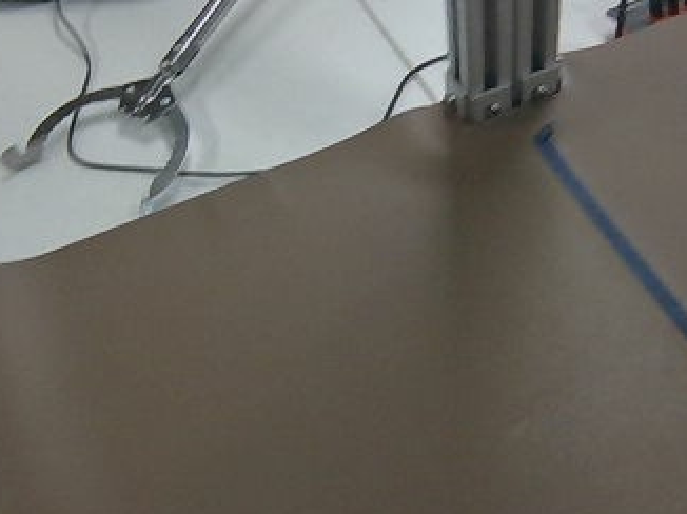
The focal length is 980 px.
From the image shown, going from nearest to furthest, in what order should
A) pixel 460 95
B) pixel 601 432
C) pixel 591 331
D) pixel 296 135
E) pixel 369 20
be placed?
pixel 601 432 < pixel 591 331 < pixel 460 95 < pixel 296 135 < pixel 369 20

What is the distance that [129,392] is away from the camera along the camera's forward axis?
52.3cm

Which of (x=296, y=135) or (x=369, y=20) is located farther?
(x=369, y=20)

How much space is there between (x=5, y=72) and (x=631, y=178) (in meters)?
0.559

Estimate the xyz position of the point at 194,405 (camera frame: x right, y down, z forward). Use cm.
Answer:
(-7.8, 7.8, 51.4)

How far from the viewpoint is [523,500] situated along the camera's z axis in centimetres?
46.1

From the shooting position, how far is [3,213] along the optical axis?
0.756 m

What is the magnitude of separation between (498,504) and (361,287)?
0.476 ft

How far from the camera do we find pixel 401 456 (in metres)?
0.482

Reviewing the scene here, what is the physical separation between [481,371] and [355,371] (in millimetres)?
66

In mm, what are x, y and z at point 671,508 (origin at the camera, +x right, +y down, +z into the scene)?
(151, 116, 451)

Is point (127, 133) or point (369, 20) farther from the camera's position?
point (369, 20)

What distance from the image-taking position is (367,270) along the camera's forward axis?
55.3 centimetres

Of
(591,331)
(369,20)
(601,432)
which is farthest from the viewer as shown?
(369,20)

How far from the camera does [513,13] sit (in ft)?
1.823

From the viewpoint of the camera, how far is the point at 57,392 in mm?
528

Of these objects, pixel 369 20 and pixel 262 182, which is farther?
pixel 369 20

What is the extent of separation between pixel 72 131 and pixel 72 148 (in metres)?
0.020

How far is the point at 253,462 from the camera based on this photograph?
0.490 m

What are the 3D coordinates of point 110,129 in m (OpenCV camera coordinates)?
(-0.190, -0.104, 0.799)

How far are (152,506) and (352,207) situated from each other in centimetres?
20.7

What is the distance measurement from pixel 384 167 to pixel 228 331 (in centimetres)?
14.3

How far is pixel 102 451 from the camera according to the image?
19.83 inches
